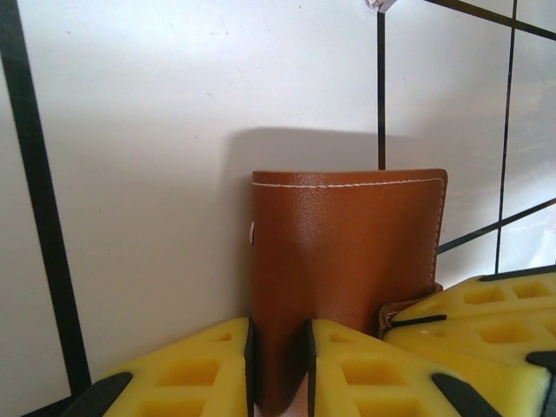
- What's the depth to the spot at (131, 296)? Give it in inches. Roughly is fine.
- 3 in.
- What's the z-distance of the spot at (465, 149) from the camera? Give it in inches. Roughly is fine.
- 6 in.
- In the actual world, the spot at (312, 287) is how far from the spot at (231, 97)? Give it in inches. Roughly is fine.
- 2 in.
